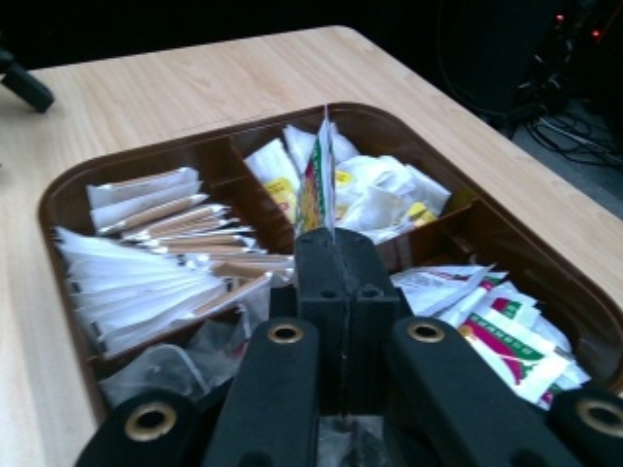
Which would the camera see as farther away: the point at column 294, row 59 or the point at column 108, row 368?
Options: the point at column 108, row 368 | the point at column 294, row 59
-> the point at column 294, row 59
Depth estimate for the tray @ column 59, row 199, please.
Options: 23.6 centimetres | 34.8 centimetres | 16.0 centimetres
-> 23.6 centimetres
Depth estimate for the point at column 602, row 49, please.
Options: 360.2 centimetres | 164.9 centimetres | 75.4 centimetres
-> 164.9 centimetres
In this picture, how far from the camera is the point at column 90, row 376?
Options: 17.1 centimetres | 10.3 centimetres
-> 17.1 centimetres
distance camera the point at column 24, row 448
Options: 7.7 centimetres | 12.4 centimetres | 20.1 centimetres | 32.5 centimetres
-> 20.1 centimetres
